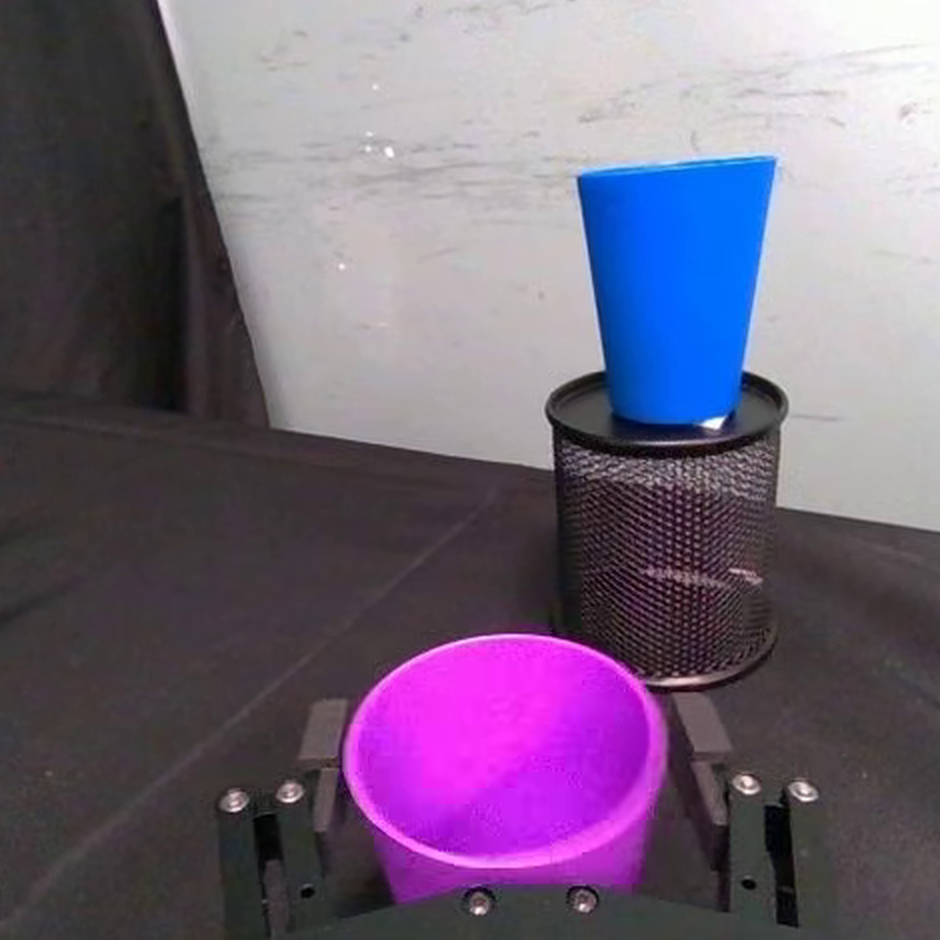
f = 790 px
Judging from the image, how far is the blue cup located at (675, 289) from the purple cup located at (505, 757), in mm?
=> 150 millimetres.
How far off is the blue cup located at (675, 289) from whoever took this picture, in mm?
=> 242 millimetres.
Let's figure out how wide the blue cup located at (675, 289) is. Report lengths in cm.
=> 5.1 centimetres.
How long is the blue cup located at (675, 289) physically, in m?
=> 0.084 metres.
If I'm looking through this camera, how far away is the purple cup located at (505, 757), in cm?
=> 16.7 centimetres.
